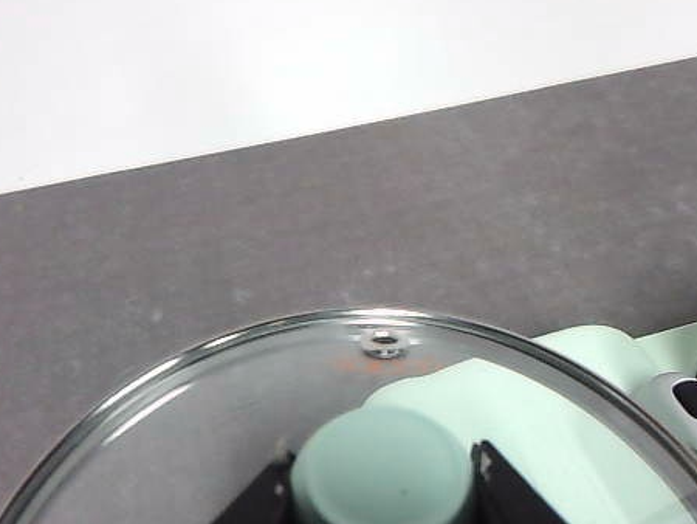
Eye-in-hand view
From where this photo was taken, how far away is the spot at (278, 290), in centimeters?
55.7 cm.
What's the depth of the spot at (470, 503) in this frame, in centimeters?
9.9 cm.
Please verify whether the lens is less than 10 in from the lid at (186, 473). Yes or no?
Yes.
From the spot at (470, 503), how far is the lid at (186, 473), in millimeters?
83 mm.
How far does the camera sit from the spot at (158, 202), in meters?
0.644 m.
